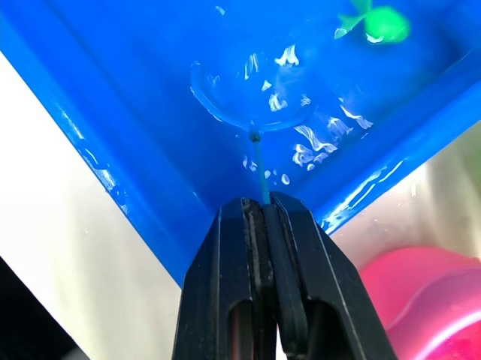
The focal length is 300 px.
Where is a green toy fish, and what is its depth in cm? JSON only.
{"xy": [386, 25], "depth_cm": 15.7}
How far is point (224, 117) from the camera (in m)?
0.159
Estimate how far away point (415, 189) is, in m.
0.178
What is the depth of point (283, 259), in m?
0.063
